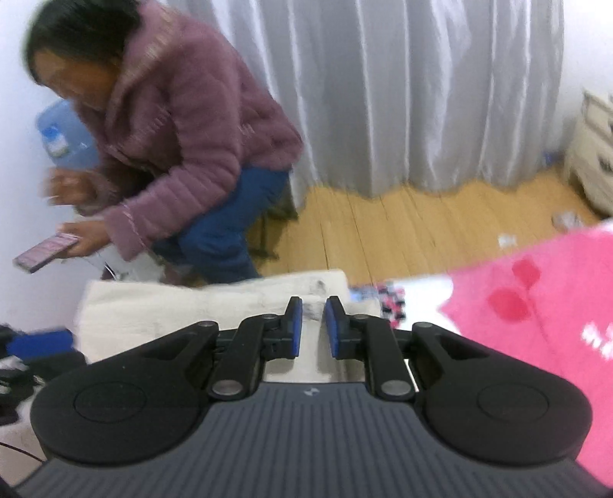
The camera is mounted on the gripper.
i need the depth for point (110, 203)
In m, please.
0.547 metres.
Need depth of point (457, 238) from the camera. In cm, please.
87.6 centimetres.
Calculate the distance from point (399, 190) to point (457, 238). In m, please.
0.308 metres.
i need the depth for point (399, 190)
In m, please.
1.070 metres.
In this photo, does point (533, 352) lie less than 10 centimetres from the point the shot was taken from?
No.
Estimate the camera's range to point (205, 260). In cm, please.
53.8 centimetres.
